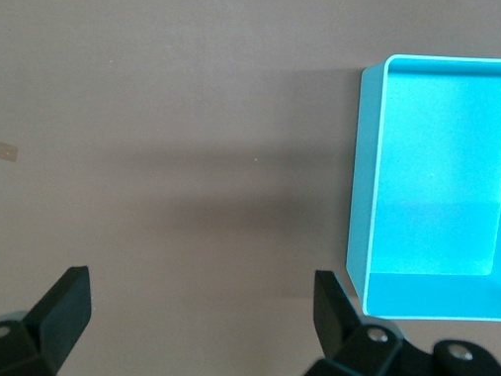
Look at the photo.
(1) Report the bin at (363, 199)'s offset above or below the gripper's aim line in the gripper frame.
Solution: The gripper should go 55 mm down.
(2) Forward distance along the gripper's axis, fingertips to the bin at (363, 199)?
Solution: 323 mm more.
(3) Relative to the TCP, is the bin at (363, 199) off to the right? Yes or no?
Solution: yes
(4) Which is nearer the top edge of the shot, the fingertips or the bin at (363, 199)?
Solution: The bin at (363, 199) is nearer the top of the shot than the fingertips.
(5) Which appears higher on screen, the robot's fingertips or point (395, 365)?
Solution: The robot's fingertips are higher in the picture.
